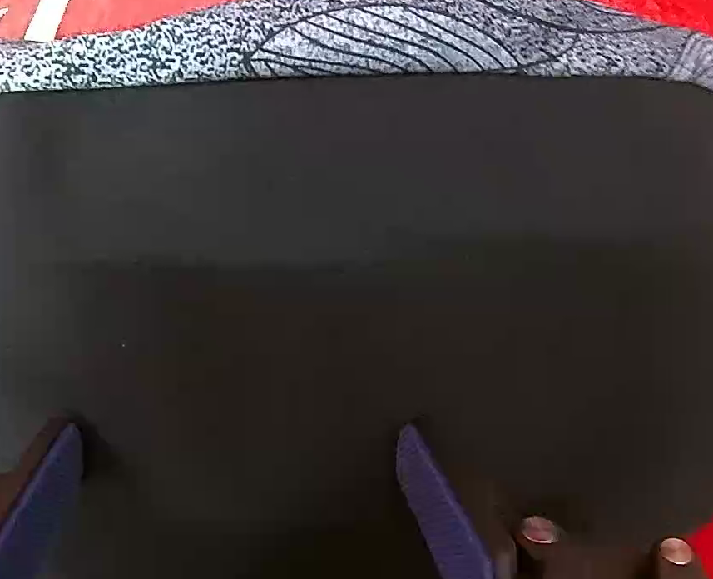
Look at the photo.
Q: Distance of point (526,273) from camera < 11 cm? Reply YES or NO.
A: NO
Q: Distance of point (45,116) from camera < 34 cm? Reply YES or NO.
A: YES
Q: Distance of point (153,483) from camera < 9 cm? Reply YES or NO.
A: NO
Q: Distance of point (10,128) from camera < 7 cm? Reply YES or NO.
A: NO
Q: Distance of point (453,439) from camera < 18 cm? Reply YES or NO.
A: YES
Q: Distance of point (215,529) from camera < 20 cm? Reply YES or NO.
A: YES
